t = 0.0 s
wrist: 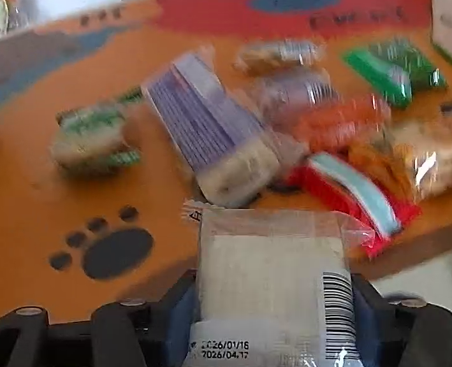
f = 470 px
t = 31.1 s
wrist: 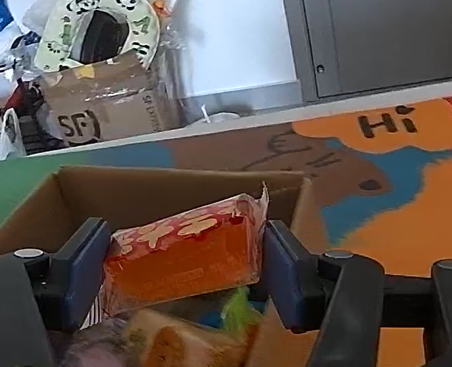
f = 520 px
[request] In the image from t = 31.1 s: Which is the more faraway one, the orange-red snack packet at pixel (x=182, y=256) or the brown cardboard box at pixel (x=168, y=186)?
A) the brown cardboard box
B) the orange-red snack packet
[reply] A)
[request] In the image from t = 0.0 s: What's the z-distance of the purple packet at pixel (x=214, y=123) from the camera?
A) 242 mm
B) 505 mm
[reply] A)
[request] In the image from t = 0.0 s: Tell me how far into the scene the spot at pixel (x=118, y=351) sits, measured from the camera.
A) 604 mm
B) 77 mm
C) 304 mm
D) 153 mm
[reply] B)
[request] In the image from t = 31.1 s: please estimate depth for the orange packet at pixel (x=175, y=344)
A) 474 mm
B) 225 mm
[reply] B)
